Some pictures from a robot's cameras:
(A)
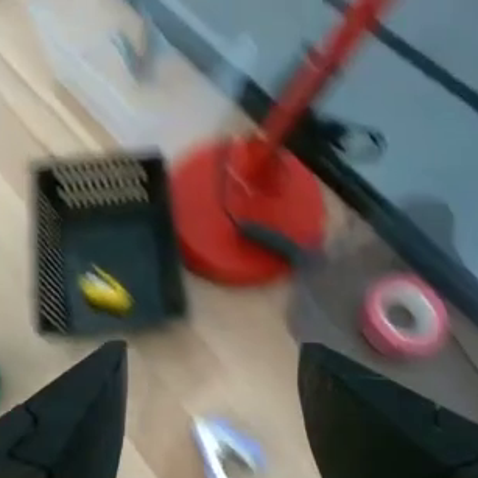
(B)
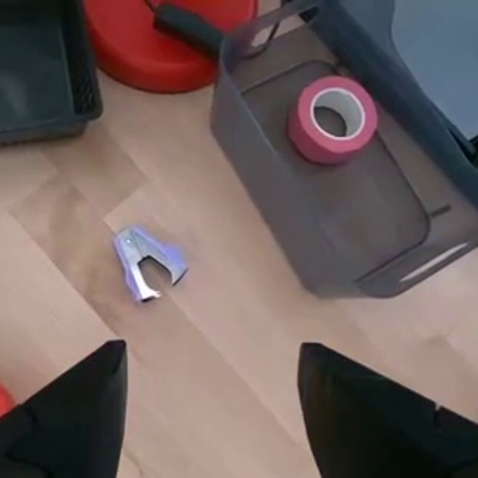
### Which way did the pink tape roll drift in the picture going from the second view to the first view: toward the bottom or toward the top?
toward the bottom

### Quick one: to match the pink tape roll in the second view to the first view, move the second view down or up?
down

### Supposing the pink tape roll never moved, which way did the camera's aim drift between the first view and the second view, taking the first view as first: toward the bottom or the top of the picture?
the bottom

